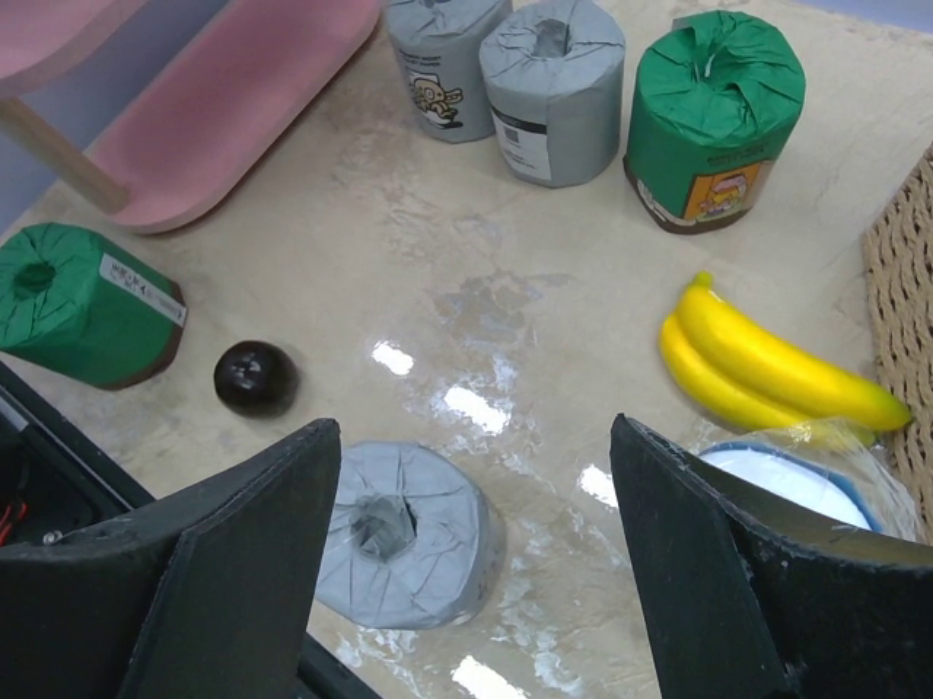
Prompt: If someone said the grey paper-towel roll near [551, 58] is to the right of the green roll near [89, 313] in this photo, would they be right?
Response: Yes

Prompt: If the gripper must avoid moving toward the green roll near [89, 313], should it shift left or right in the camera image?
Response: Right

